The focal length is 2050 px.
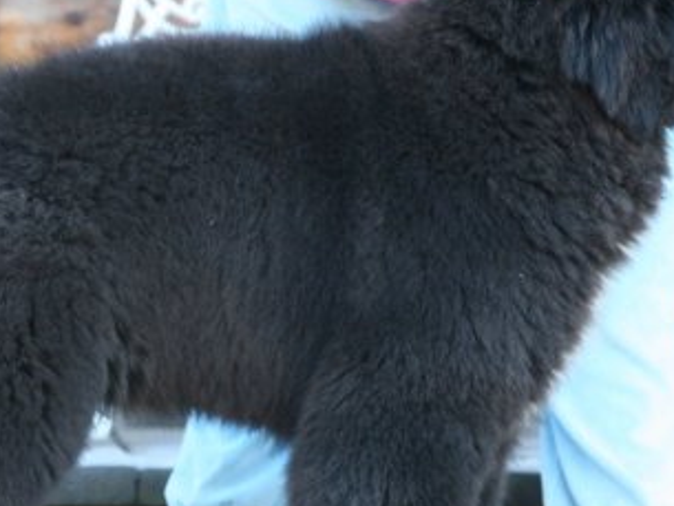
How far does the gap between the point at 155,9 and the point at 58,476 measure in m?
1.80

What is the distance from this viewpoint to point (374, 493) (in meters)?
2.98

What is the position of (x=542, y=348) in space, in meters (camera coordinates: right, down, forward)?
(0.31, 0.14, 3.08)

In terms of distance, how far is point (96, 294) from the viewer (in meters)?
2.94

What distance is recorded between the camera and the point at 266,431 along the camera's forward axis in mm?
3203

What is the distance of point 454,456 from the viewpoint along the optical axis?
3.00 metres

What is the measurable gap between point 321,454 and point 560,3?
75cm

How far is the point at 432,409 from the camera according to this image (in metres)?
2.99

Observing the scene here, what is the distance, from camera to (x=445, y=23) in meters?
3.11

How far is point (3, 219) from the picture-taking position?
289 cm

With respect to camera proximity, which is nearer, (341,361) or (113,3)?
(341,361)

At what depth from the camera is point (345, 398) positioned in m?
3.01

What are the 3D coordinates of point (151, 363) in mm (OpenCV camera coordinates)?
(-277, 165, 3045)

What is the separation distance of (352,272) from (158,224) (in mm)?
298

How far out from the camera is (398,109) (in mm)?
3084

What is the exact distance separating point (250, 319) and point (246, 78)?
14.2 inches

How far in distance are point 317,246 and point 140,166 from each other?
0.95ft

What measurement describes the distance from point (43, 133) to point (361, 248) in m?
0.50

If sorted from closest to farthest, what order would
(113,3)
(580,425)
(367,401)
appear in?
(367,401) → (580,425) → (113,3)

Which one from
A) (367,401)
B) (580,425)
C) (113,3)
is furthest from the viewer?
(113,3)

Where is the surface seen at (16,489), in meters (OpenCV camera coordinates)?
(-0.46, 0.34, 2.90)

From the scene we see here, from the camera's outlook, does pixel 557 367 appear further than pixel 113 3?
No
